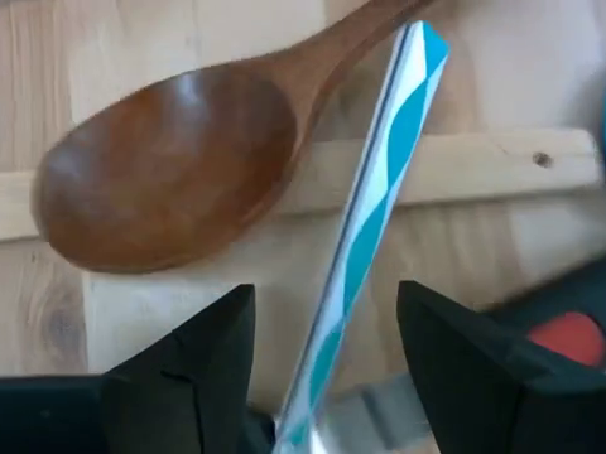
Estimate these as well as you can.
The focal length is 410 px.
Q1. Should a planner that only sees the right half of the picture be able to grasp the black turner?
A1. yes

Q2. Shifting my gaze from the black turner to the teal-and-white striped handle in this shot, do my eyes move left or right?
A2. left

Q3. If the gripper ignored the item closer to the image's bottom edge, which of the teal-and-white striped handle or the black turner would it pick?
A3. the teal-and-white striped handle

